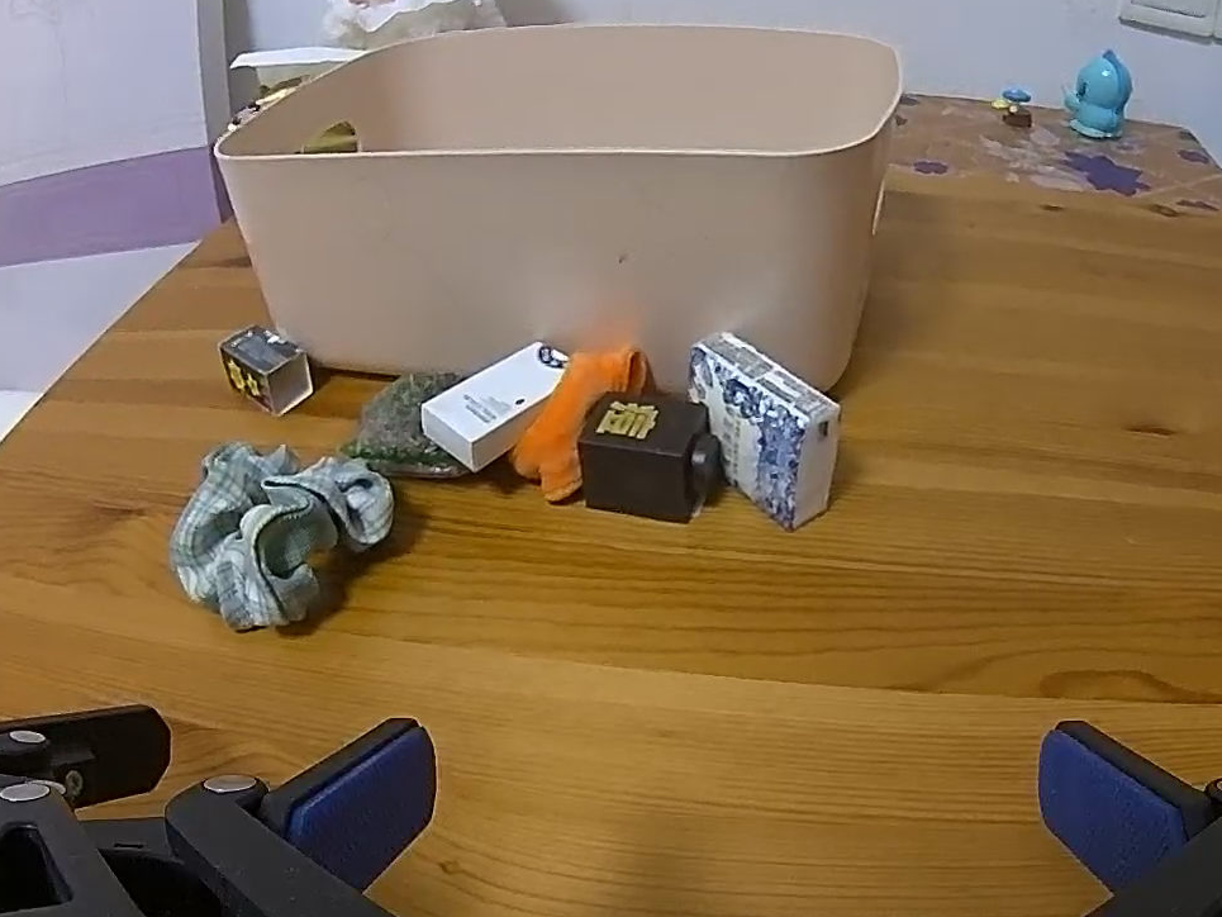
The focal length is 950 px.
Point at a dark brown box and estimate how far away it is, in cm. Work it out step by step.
Position in the image: (650, 456)
Edges: (580, 458), (721, 458)
Span in pixels = 721 - 580 = 141 px
Actual span ≈ 4.9 cm
Distance from the camera = focal length · actual span / span in pixels = 950 · 4.9 / 141 = 33.0 cm
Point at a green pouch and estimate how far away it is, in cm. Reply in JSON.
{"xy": [403, 418], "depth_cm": 33.5}
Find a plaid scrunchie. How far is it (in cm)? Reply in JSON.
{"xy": [275, 535], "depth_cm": 27.6}
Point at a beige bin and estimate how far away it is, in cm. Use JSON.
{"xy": [567, 205], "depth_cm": 31.4}
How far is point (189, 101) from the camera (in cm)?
66.2
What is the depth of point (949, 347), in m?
0.420
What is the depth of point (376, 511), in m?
0.307
